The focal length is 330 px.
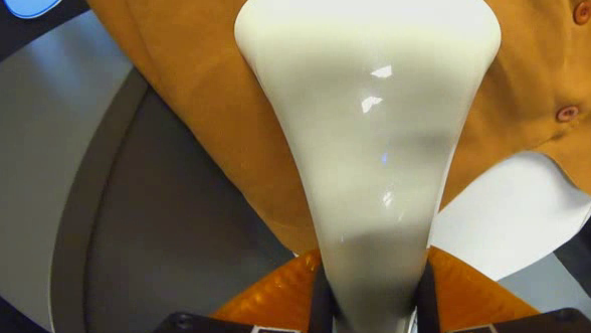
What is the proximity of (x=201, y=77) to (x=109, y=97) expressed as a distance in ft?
0.153

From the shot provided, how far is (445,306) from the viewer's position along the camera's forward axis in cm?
9.1

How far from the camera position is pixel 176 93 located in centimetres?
14.3

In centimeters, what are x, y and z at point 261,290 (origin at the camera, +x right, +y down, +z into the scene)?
(-1.5, 5.3, 11.5)

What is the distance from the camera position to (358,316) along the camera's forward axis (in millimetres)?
113

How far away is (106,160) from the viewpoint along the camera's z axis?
0.394 feet

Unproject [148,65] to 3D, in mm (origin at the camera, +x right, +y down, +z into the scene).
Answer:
(-73, -50, 140)

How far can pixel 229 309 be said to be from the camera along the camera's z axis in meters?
0.102

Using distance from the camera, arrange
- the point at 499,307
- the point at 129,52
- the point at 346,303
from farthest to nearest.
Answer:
the point at 129,52 > the point at 346,303 > the point at 499,307

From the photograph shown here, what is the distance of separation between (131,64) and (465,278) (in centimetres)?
18.1

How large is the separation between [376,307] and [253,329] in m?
0.050

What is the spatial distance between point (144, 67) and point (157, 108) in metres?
0.024

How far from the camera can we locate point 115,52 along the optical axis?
6.22 inches

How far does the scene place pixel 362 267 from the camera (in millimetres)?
111

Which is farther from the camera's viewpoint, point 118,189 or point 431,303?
point 118,189

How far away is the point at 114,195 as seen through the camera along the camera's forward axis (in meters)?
0.123

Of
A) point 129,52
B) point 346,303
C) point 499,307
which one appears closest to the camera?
point 499,307

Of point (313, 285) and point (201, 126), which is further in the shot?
point (201, 126)

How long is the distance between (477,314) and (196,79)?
5.81 inches

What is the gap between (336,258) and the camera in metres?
0.117

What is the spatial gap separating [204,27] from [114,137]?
0.214 feet

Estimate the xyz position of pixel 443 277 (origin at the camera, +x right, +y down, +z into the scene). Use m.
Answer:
(0.052, 0.050, 0.109)

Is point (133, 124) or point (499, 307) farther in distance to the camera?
point (133, 124)
